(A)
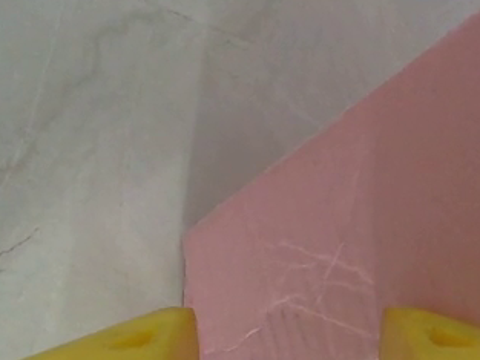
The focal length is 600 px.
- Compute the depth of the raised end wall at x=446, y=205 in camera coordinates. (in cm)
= 8.4
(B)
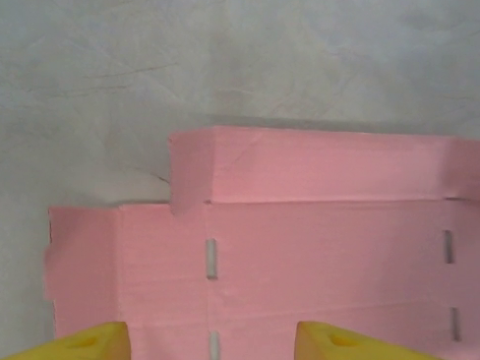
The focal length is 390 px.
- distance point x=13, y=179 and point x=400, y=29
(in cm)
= 23.8
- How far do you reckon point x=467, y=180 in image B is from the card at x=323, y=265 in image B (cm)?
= 11.5
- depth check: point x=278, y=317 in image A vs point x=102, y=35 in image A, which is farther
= point x=102, y=35 in image A
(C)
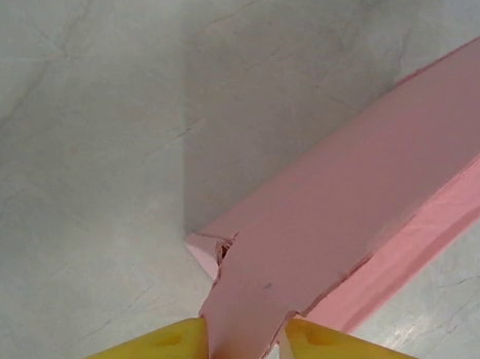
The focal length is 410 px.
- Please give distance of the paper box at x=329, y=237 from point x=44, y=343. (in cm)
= 16.4
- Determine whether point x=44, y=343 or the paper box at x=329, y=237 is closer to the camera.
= paper box at x=329, y=237
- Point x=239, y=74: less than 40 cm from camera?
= Yes
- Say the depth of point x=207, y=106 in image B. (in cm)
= 20.3
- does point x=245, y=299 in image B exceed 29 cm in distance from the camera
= No
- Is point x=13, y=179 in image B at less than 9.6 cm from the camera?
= No
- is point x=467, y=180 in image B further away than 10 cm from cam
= Yes
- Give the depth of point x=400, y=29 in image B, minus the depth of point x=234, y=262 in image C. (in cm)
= 14.9
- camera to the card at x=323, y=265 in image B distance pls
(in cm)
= 21.1
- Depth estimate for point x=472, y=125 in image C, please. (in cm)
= 9.4
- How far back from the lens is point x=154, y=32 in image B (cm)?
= 19.9
